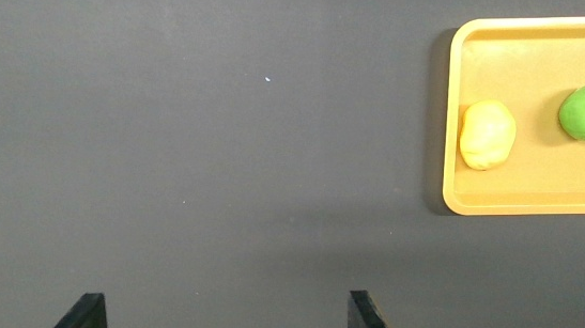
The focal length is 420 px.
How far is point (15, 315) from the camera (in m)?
0.648
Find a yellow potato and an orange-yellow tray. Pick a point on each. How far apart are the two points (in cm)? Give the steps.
Yellow potato: at (488, 134), depth: about 53.2 cm
Orange-yellow tray: at (527, 64), depth: about 56.2 cm
Offset across the image: about 12.1 cm
Depth offset = 56.2 - 53.2 = 3.0 cm
Total distance = sqrt(offset across the image^2 + depth offset^2) = sqrt(12.1^2 + 3.0^2) = 12.5 cm
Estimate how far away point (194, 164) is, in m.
0.601
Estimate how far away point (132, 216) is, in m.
0.616
